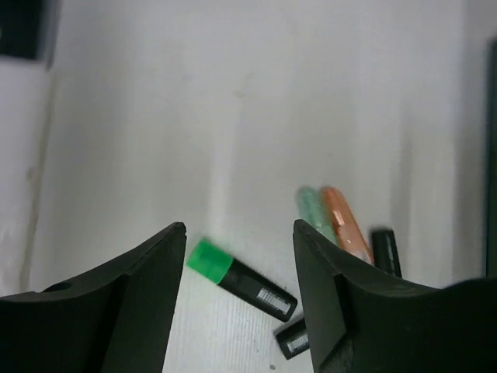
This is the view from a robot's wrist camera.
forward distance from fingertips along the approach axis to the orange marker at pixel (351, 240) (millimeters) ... 65
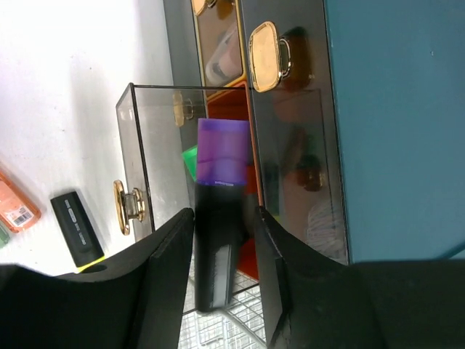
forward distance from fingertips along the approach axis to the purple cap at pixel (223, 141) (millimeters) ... 19
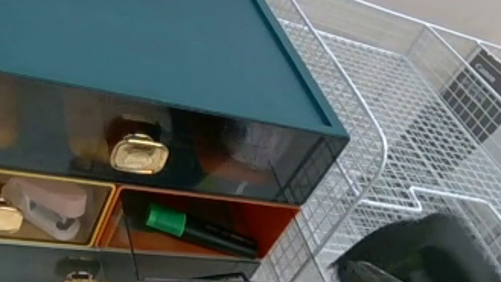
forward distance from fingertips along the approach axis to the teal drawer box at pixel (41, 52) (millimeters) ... 237
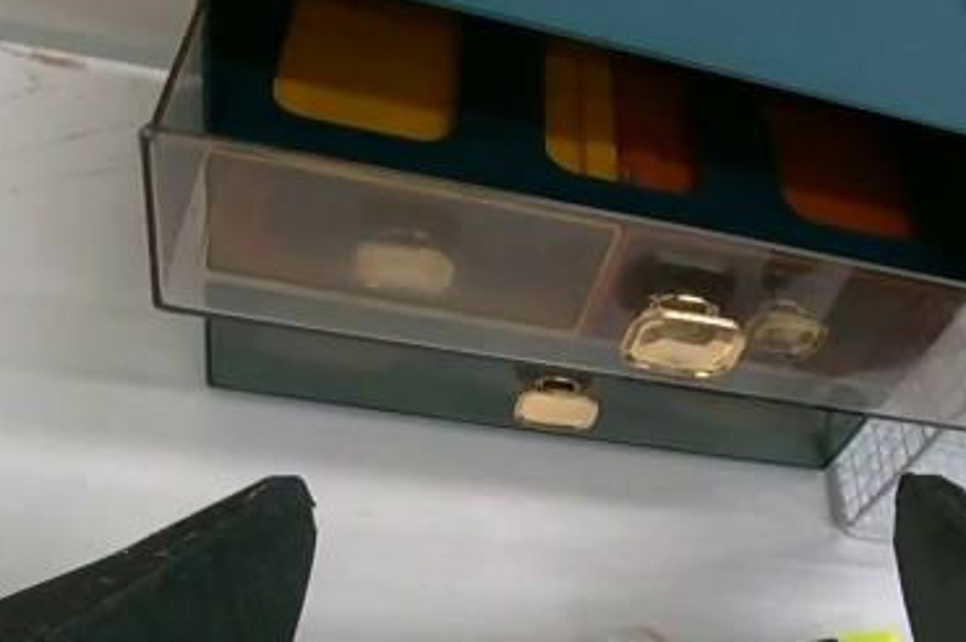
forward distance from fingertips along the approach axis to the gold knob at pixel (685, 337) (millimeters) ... 133
